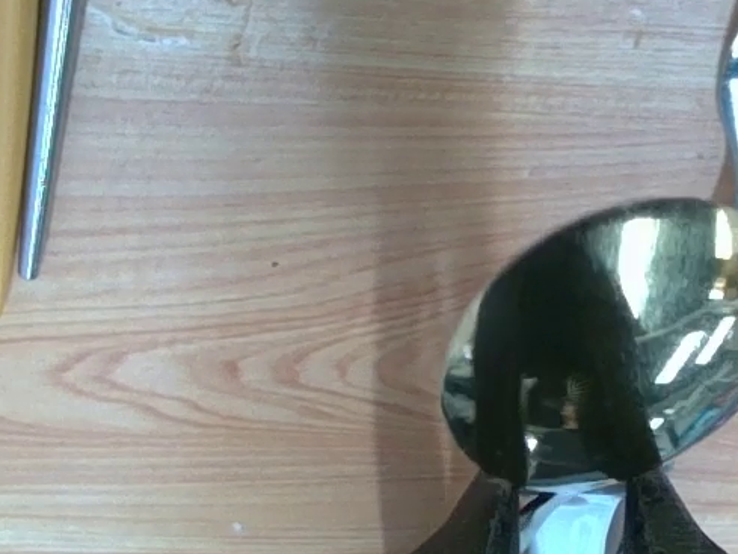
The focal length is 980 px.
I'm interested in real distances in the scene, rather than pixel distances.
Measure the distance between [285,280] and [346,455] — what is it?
0.05m

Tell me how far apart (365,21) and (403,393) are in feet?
0.26

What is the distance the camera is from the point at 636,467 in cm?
12.8

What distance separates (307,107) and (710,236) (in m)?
0.07

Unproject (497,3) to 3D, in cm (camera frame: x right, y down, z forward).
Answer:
(2.0, -4.1, 15.0)

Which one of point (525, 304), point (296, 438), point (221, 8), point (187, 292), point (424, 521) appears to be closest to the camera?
point (525, 304)

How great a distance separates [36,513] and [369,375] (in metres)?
0.08

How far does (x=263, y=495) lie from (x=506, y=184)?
94 millimetres

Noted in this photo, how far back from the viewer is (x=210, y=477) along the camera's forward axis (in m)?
0.22

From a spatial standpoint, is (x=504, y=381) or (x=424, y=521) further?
(x=424, y=521)

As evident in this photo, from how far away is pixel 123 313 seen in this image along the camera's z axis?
0.617 feet

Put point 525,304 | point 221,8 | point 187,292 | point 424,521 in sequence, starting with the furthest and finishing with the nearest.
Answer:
1. point 424,521
2. point 187,292
3. point 221,8
4. point 525,304

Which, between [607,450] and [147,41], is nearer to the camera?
[607,450]

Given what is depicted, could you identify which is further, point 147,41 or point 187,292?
point 187,292

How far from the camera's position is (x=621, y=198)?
0.17 meters

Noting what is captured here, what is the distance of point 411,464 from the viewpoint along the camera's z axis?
217mm

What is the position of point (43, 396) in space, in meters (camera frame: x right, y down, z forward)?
(-0.060, 0.023, 0.200)

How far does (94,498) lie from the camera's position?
220 millimetres

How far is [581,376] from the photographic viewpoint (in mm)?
123

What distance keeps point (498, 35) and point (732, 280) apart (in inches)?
2.33

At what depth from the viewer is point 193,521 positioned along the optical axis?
227 mm

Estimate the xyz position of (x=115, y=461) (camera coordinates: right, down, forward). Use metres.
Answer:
(-0.050, 0.038, 0.213)

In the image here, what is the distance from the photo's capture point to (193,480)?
21.8cm
